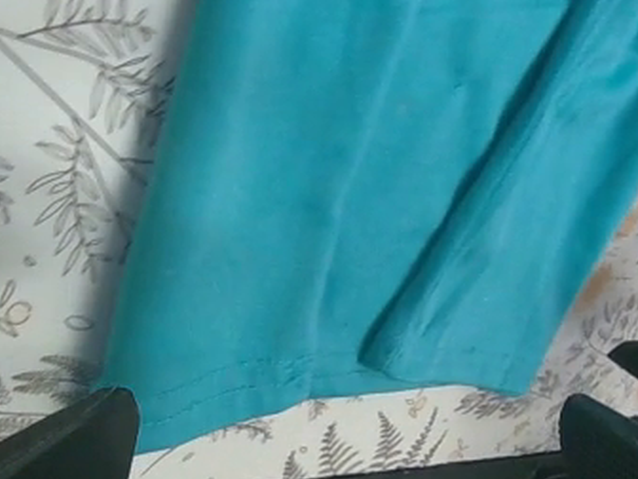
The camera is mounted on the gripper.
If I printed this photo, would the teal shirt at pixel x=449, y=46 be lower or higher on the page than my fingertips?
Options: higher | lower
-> higher
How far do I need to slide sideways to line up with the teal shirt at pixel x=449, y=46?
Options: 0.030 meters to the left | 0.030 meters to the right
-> 0.030 meters to the right
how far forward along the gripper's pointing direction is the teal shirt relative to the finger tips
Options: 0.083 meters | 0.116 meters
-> 0.116 meters
